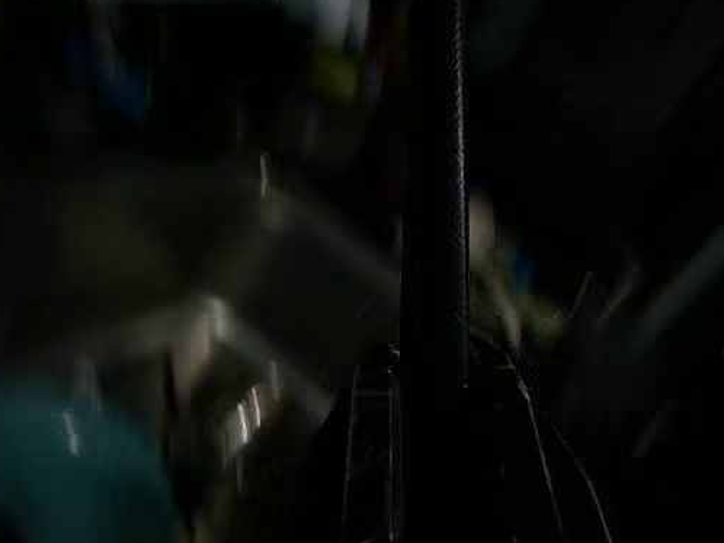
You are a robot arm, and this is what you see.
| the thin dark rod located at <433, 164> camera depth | 99 millimetres |
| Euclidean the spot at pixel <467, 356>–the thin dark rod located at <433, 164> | 33 millimetres |
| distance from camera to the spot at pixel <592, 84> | 898 millimetres |
